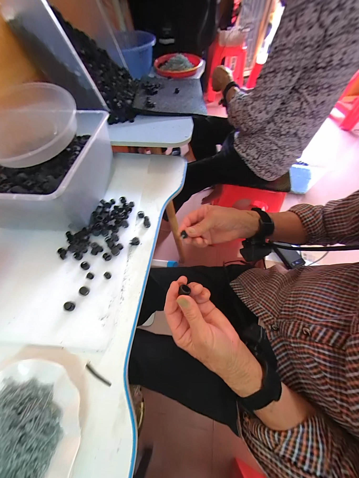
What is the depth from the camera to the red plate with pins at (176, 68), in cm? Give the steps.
Edge pixels: (153, 63), (202, 63)
Physical size across the view ~ 22.3 cm
Size in the image = 202 - 153 = 49 px
Focal length ~ 170 px
Depth = focal length * physical size / size in the image = 170 * 22.3 / 49 = 77.4 cm
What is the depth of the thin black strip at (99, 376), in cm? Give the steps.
Edge pixels: (85, 364), (110, 386)
Physical size across the view ~ 5.3 cm
Size in the image = sqrt((110 - 85)**2 + (386 - 364)**2) = 33 px
Depth = focal length * physical size / size in the image = 170 * 5.3 / 33 = 27.3 cm
